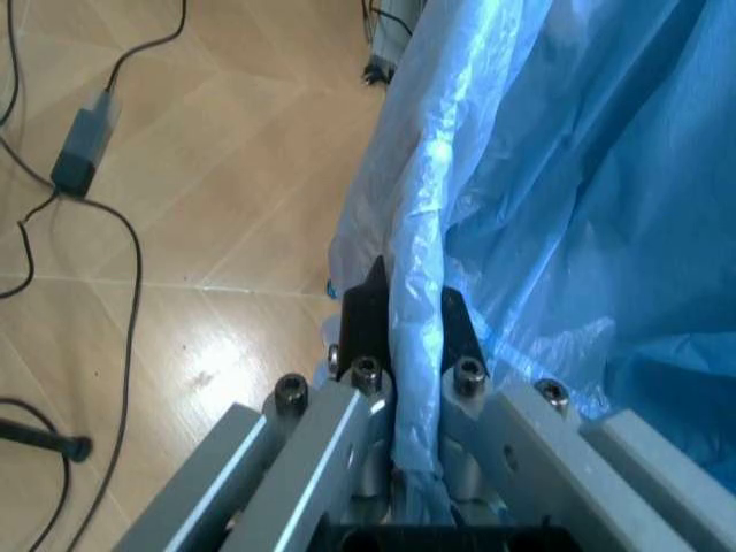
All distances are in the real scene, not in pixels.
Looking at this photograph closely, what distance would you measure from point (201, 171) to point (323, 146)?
271 millimetres

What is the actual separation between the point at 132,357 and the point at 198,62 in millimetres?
508

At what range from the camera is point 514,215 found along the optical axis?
0.211 metres

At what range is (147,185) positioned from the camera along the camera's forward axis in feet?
2.478

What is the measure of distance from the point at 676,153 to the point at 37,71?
1.039 meters

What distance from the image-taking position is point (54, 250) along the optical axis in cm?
68.6

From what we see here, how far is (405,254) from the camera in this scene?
4.13 inches

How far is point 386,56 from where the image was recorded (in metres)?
0.927

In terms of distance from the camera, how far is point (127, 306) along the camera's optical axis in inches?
27.35

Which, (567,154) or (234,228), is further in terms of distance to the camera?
(234,228)

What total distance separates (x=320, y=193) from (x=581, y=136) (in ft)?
2.282

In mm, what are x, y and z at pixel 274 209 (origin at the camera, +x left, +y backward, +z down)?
(200, -810, -107)

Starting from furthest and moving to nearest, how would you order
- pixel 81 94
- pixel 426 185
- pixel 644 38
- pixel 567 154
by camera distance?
pixel 81 94 → pixel 567 154 → pixel 644 38 → pixel 426 185

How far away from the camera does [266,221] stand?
79.9 centimetres

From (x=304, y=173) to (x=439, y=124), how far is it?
76.1 centimetres

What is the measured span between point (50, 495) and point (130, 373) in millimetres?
175

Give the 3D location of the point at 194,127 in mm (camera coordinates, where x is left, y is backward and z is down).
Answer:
(374, -809, -243)

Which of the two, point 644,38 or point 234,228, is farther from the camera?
point 234,228

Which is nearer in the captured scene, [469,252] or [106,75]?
[469,252]

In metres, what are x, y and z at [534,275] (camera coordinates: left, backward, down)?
(-0.098, -0.217, 0.000)

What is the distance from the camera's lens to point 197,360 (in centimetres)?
70.4

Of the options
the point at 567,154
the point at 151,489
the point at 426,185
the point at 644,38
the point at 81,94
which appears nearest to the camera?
the point at 426,185

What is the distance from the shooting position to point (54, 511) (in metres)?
0.597
